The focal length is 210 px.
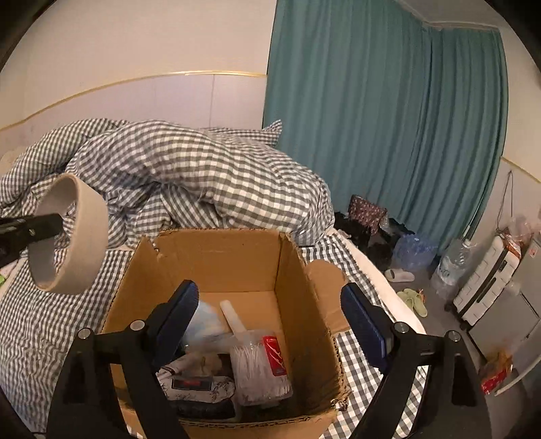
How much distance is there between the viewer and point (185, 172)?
36.7 cm

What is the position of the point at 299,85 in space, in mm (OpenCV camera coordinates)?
(218, -1064, 1303)

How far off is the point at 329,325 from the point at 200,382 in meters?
0.185

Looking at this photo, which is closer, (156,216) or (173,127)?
(173,127)

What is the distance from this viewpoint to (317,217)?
0.481 meters

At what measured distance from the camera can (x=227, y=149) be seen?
1.335 ft

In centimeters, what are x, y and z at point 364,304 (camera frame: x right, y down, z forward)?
(4.5, 3.8, 8.8)

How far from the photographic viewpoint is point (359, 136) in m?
1.674

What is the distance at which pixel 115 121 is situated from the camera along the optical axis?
0.537 metres

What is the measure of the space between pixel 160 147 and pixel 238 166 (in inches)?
7.00

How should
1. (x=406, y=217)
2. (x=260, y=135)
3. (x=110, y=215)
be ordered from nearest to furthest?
(x=110, y=215) < (x=260, y=135) < (x=406, y=217)

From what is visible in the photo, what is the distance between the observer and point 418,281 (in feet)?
4.616

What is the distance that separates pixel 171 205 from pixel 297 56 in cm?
146.9

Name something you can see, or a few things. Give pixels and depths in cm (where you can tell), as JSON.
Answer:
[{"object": "white tube", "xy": [233, 317], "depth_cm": 36.0}, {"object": "pale blue tissue pack", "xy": [206, 324]}, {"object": "tape roll", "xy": [84, 236]}, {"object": "teal curtain", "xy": [389, 135], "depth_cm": 171.7}, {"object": "box", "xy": [216, 250], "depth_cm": 38.6}, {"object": "white suitcase", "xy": [487, 280]}]

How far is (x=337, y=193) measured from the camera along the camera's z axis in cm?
195.7

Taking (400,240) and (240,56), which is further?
(400,240)

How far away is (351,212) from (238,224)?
1.888 m

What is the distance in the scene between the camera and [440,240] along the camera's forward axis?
169.0 centimetres
